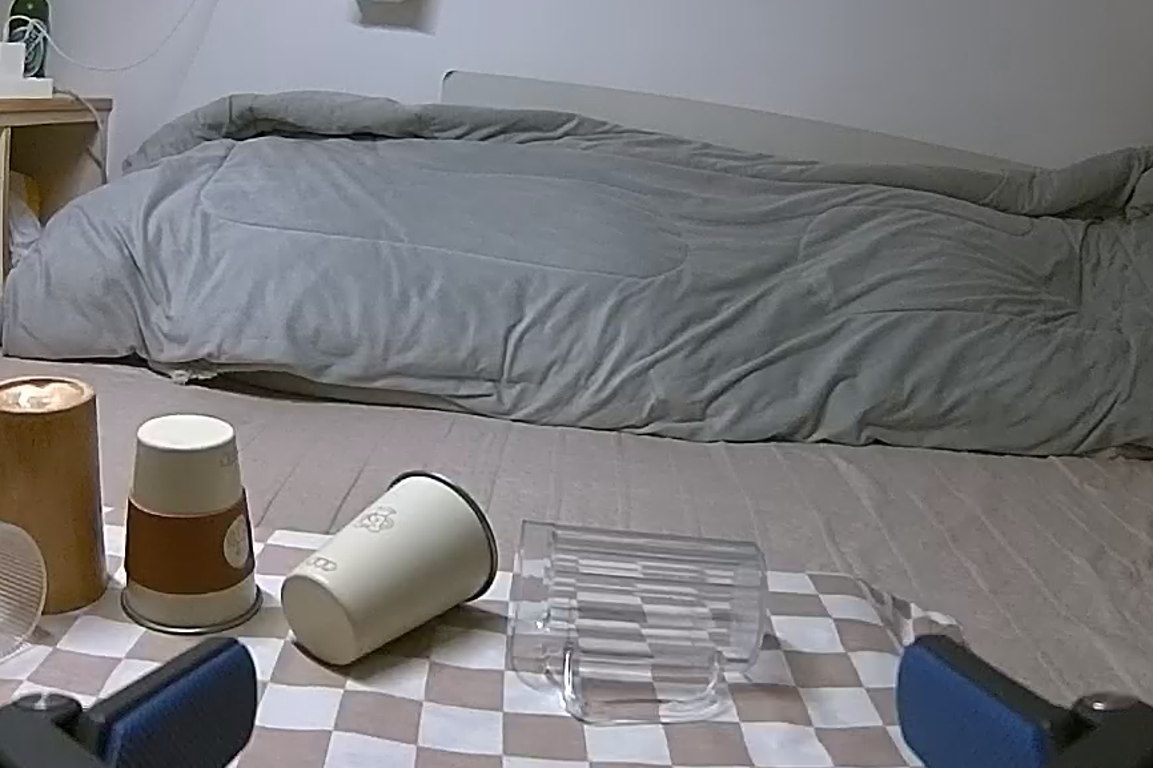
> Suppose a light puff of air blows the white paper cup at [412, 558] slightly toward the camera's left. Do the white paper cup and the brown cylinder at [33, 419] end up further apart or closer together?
Closer together
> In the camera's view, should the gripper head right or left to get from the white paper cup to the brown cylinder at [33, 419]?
Left
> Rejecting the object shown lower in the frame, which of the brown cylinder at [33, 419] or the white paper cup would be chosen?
The brown cylinder
